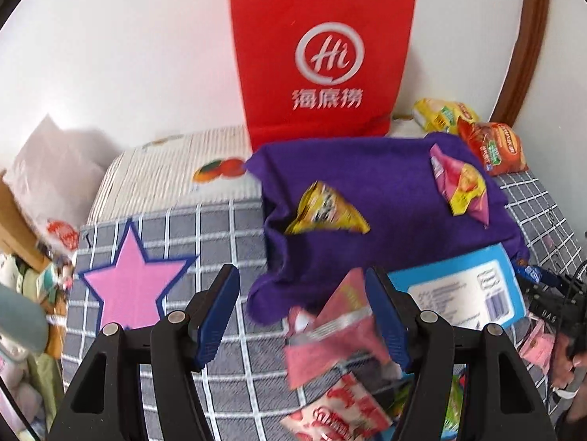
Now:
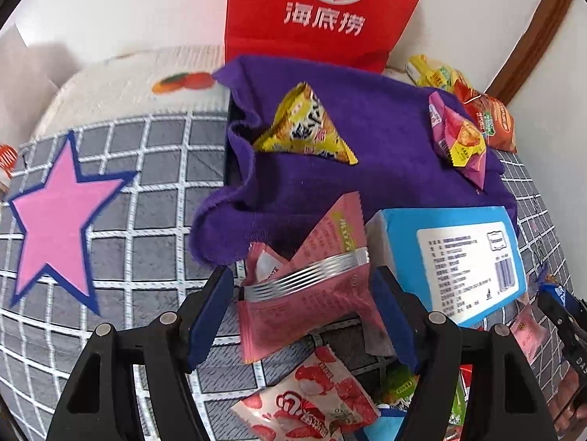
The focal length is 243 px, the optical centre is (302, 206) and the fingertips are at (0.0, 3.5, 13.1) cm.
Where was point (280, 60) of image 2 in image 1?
[297, 145]
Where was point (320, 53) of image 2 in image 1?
[330, 126]
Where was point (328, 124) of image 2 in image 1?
[340, 207]
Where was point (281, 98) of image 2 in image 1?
[300, 195]
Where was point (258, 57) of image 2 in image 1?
[278, 146]
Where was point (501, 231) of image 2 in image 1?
[493, 269]
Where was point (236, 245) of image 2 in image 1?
[279, 310]
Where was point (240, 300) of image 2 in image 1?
[286, 346]
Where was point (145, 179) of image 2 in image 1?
[204, 261]
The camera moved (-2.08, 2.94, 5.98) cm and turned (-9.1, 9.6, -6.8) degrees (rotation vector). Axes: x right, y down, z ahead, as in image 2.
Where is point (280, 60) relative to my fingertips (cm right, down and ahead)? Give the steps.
In image 1: (297, 145)
Lens distortion: too large to triangulate
Depth ≈ 23.8 cm
Right of the camera ≈ -2.4 cm
Down from the camera ≈ -16.4 cm
Offset = (right, down, depth) − fingertips = (-2.4, -16.4, 23.8) − (0.0, 3.5, 13.1) = (-2.4, -19.9, 10.7) cm
Is that point where the fingertips would close? no
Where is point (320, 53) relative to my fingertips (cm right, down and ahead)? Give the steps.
In image 1: (330, 126)
Lens distortion: too large to triangulate
Depth ≈ 26.2 cm
Right of the camera ≈ 2.4 cm
Down from the camera ≈ -19.2 cm
Offset = (right, down, depth) − fingertips = (2.4, -19.2, 26.2) − (0.0, 3.5, 13.1) = (2.4, -22.7, 13.1) cm
Is that point where the fingertips would close? no
